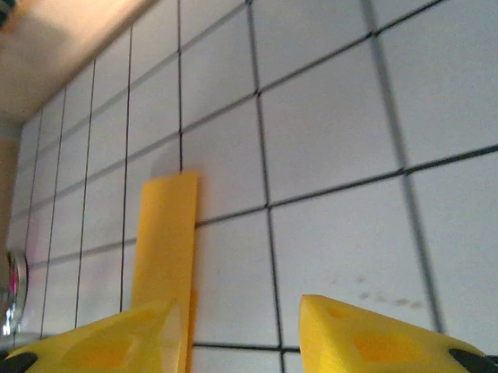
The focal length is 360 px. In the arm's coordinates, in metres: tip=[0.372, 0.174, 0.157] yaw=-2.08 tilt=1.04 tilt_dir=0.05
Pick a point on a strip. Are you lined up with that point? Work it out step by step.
Strip: at (163, 236)
Going straight down, the gripper lands at: (411, 312)
Error right in the image: about -0.215 m
Error up in the image: about 0.075 m
Image right, in the arm's axes = (cos(yaw), sin(yaw)) = (cos(-2.08), sin(-2.08)) = (-0.487, -0.873)
Image up, in the arm's axes = (-sin(yaw), cos(yaw)) = (0.873, -0.487)
Move = error right * image right + error up * image up = -0.215 * (-0.487, -0.873) + 0.075 * (0.873, -0.487) = (0.170, 0.151) m
Goal = tip + move = (0.372, 0.174) + (0.170, 0.151) = (0.542, 0.325) m
Distance to move = sqrt(0.170^2 + 0.151^2) = 0.227 m
Lined up (within 0.02 m)? 0.227 >= 0.02, so no
